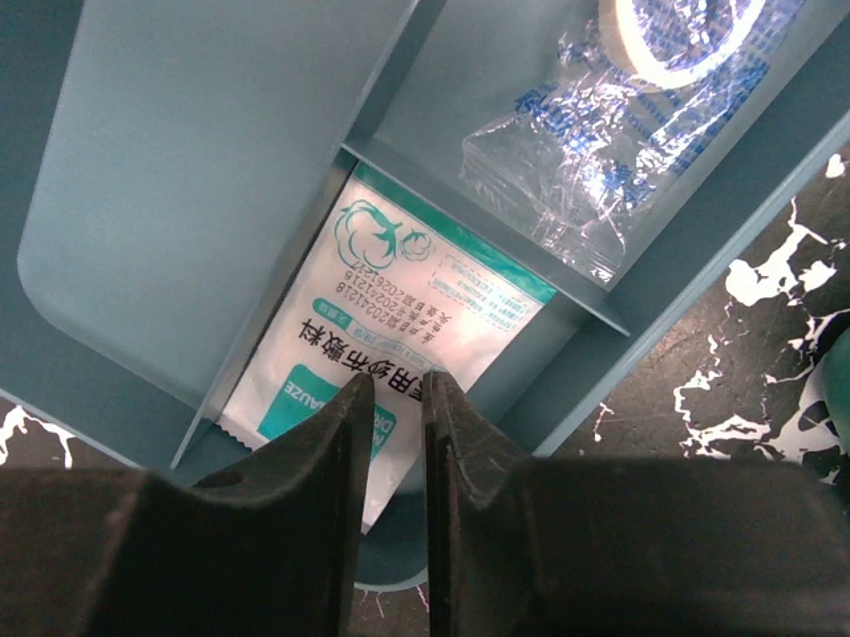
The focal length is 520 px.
### How far and in which direction is the bagged tape roll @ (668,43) from the gripper's fingertips? Give it as x, y, z in mm using camera axes x forward, y left, z up.
[-54, -53, 69]

### Please report the offset of the small packet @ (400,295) from the fingertips as a signed x, y, z triple in mm along the camera axes x forward, y left, z up.
[-6, -1, 24]

